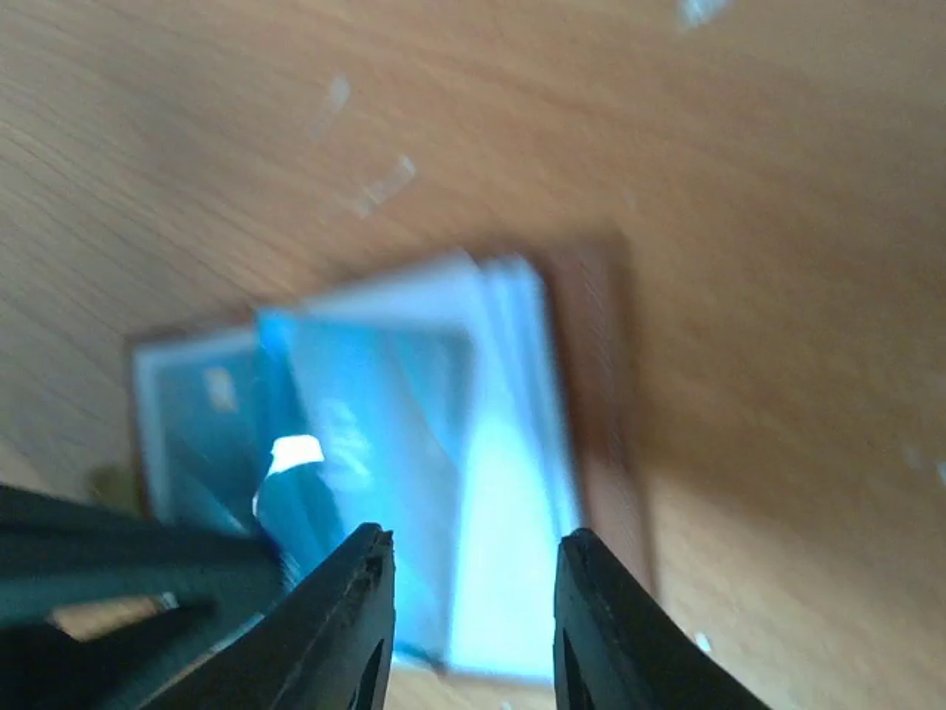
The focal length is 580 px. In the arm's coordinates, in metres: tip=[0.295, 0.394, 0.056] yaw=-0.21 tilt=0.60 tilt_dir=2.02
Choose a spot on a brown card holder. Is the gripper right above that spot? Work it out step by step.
Brown card holder: pixel (586, 274)
Spot straight below the gripper: (554, 488)
Offset right in the picture: about 0.007 m
Offset up in the picture: about 0.050 m
Picture right, in the arm's axes = (cos(yaw), sin(yaw)) = (cos(-0.21), sin(-0.21)) = (0.978, -0.208)
Picture up, in the arm's axes = (-sin(yaw), cos(yaw)) = (0.208, 0.978)
Move = offset right * picture right + offset up * picture up = 0.007 * (0.978, -0.208) + 0.050 * (0.208, 0.978) = (0.017, 0.047) m
Target = tip + move = (0.295, 0.394) + (0.017, 0.047) = (0.312, 0.441) m
Length of the move = sqrt(0.017^2 + 0.047^2) = 0.050 m
Lined up (within 0.02 m)? 0.050 >= 0.02, so no
